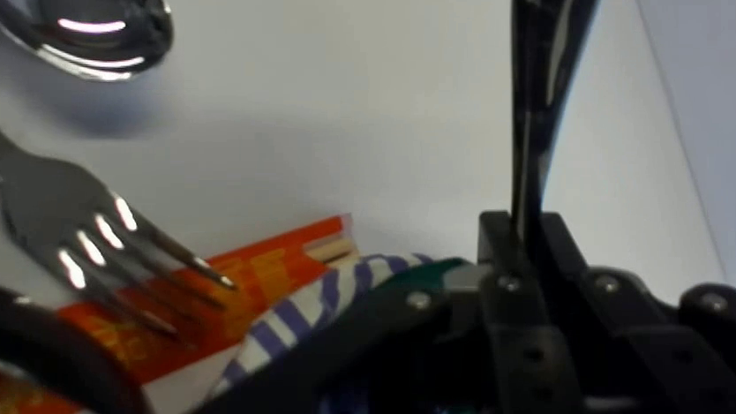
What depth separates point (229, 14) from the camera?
0.723 feet

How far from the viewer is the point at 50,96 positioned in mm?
188

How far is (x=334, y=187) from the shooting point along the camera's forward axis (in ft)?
0.754

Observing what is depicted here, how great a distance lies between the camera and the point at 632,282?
0.127m

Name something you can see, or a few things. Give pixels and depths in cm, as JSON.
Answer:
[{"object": "spoon", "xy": [557, 13], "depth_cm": 13.4}]

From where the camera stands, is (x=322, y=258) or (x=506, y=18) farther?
(x=506, y=18)

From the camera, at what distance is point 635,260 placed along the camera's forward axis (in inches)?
11.99

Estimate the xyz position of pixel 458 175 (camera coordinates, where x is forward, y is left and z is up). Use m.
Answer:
(0.259, -0.037, 0.013)

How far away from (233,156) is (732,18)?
0.337m

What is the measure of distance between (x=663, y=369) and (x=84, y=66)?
0.517 feet

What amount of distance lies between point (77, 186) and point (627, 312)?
0.148 meters

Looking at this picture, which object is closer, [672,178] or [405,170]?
[405,170]

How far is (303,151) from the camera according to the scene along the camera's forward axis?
226mm

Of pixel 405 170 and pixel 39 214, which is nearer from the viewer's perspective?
pixel 39 214

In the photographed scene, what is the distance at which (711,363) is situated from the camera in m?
0.094

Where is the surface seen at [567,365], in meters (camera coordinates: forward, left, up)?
(0.095, -0.029, -0.023)

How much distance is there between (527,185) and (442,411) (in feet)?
0.184

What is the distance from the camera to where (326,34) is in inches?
9.39
